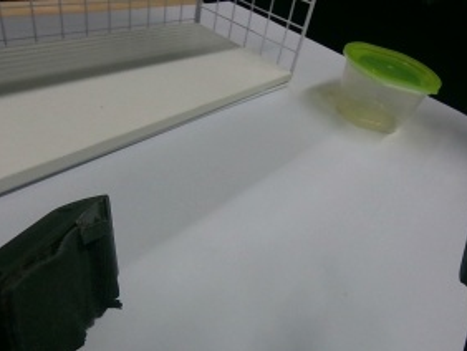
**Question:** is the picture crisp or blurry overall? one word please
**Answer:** blurry

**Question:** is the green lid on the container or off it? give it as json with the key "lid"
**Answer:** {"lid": "on"}

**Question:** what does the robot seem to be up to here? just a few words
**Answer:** maybe reaching for a small container

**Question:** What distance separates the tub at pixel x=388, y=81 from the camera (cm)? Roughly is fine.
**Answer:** 33 centimetres

